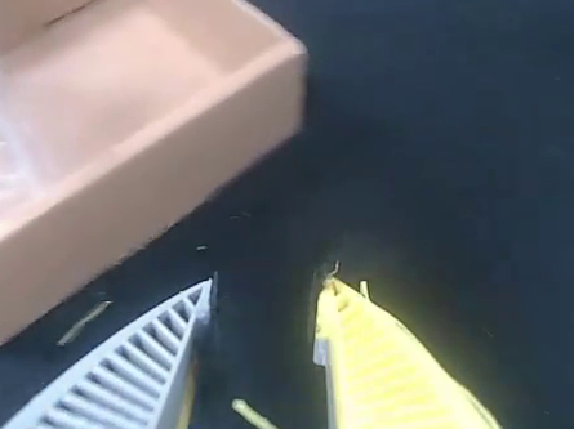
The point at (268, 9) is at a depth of 331 mm.
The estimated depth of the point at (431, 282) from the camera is 230 mm.
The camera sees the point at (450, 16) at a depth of 318 mm.
